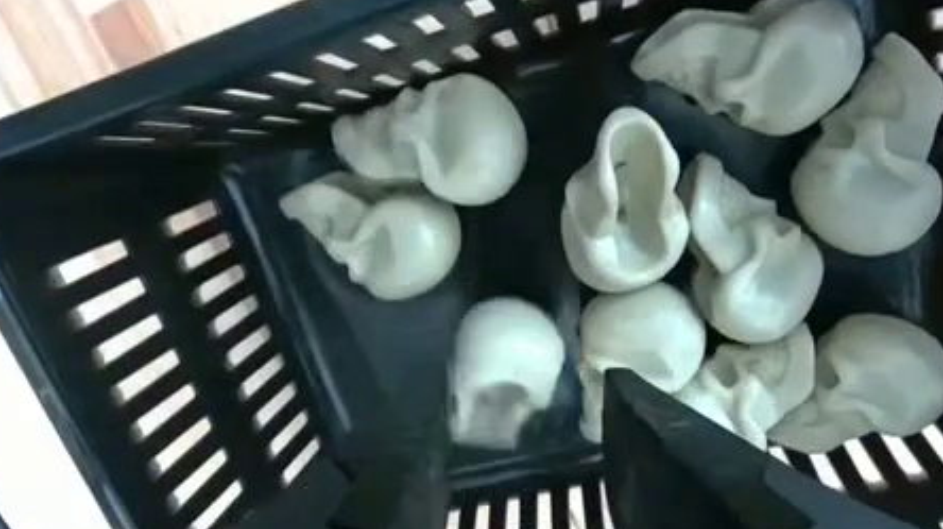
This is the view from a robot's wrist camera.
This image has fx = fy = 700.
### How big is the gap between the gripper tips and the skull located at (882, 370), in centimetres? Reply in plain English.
About 6.6 cm from the skull located at (882, 370).

